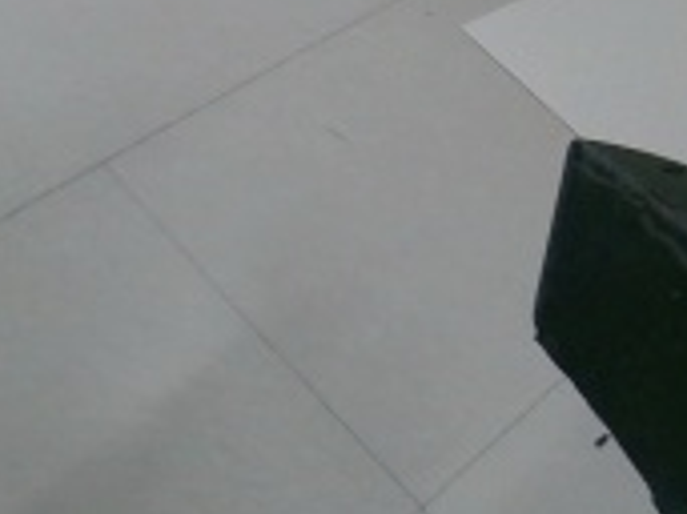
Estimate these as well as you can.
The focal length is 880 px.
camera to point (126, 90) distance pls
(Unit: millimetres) 190 millimetres
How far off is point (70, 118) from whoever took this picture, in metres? 0.18 metres
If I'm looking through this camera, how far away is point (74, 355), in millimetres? 152 millimetres
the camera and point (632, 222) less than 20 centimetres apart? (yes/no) Yes
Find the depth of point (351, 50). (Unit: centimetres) 21 centimetres
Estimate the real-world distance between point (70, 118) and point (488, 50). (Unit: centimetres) 10 centimetres
